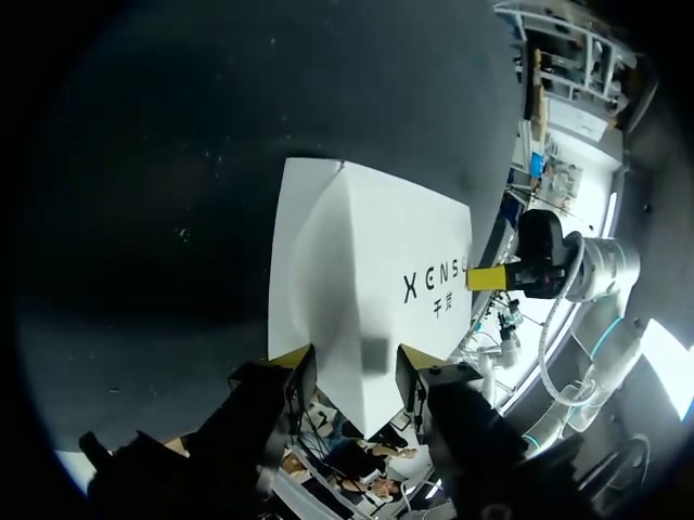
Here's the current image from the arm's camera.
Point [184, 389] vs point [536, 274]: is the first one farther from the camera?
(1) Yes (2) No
(2)
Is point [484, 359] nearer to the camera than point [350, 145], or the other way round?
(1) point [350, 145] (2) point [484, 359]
(1)
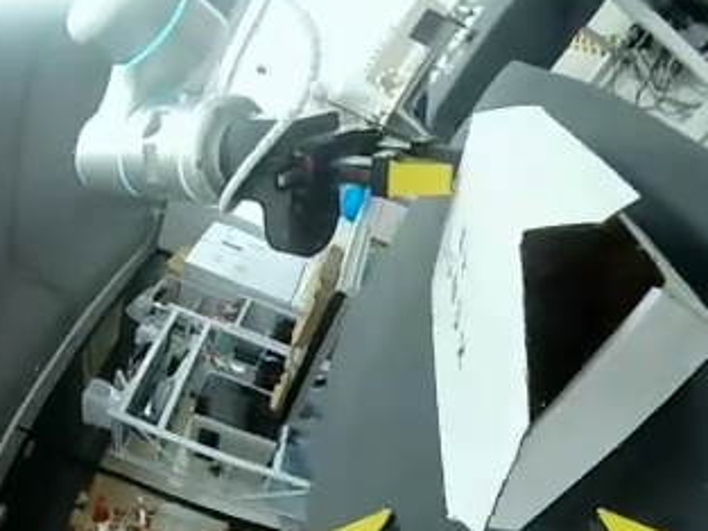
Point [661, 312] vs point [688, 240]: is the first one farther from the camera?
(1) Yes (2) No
(2)
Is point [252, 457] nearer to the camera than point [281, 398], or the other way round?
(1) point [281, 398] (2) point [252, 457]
(1)
